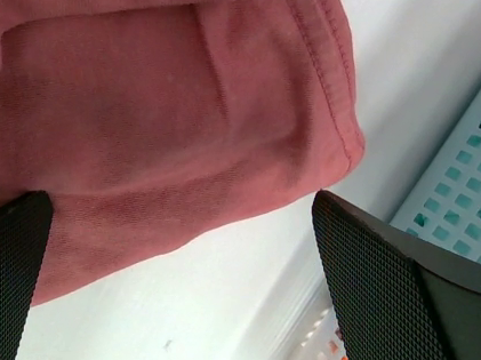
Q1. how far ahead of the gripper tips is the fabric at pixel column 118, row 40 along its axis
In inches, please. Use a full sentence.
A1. The fabric lies ahead of the gripper tips, along the gripper axis, by 1.2 inches.

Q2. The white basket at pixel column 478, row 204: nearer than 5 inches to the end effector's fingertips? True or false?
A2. False.

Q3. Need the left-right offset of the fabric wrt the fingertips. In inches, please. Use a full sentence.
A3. The TCP must translate sideways to align with the fabric, by 0.7 inches left.

